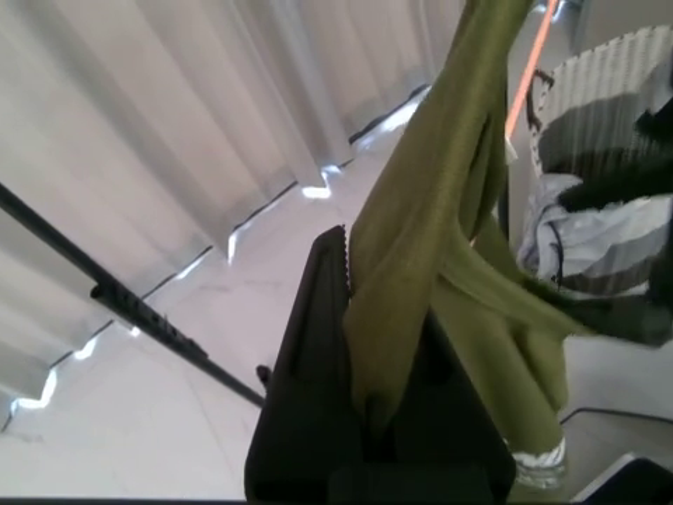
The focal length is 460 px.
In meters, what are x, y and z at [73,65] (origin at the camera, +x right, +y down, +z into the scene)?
(-0.618, -0.441, 1.031)

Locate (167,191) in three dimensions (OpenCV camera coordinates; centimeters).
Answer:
(-51.4, -18.5, 135.9)

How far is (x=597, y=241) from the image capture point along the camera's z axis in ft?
2.745

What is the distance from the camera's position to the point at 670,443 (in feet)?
2.417

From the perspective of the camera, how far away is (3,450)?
54.85 inches

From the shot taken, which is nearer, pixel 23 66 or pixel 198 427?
pixel 23 66

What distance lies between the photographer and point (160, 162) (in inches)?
51.65

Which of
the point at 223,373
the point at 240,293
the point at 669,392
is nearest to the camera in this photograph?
the point at 223,373

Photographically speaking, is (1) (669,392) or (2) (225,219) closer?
(1) (669,392)

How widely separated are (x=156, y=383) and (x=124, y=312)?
843 millimetres

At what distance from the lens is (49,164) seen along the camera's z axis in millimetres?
1142

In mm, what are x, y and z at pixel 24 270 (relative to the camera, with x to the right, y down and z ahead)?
(-904, 51, 1261)

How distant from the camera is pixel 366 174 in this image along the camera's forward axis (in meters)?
1.624

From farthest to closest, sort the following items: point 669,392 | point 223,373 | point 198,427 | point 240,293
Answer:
1. point 240,293
2. point 198,427
3. point 669,392
4. point 223,373

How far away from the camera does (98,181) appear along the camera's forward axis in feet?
4.097

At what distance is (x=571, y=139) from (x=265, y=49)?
0.844m

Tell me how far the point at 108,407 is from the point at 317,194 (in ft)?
3.226

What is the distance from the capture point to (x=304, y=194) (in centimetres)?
165.6

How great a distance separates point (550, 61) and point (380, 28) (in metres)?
0.642

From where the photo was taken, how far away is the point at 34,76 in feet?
3.293

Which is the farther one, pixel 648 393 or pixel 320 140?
pixel 320 140

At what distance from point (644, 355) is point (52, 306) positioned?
1.624 metres

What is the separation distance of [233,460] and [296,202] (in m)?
0.877
